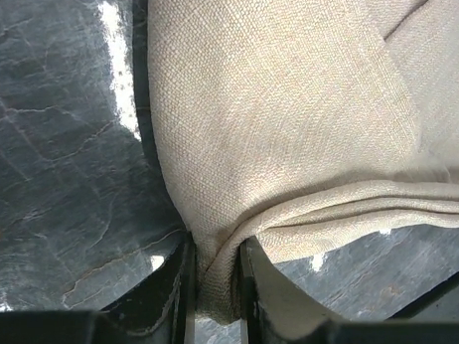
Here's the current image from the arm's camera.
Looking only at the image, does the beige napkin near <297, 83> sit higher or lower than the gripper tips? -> higher
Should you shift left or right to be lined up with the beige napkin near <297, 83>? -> right
